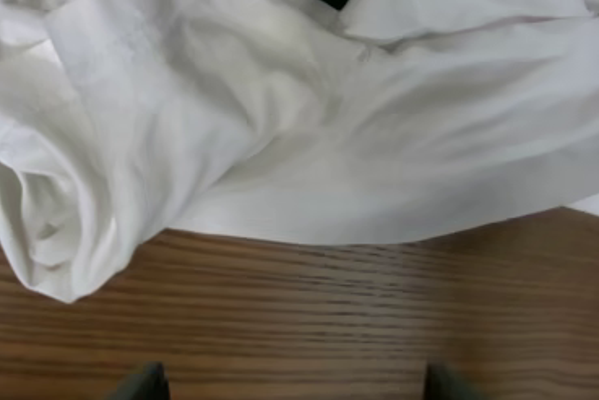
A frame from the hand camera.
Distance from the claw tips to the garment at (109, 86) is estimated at 4.3 in.
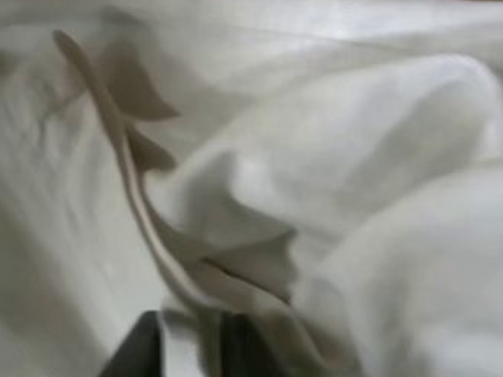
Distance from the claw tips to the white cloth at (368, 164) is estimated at 1.8 in.
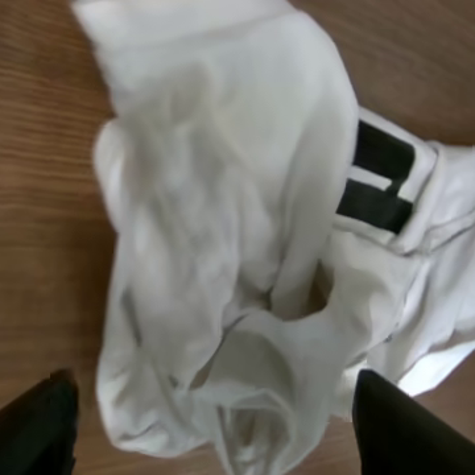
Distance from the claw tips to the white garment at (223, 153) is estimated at 4.3 in.
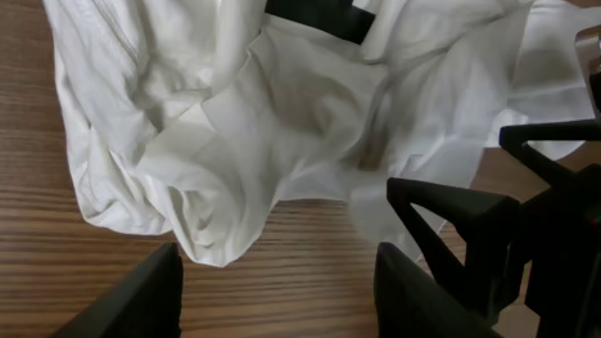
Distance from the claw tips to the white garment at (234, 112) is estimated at 5.4 in.
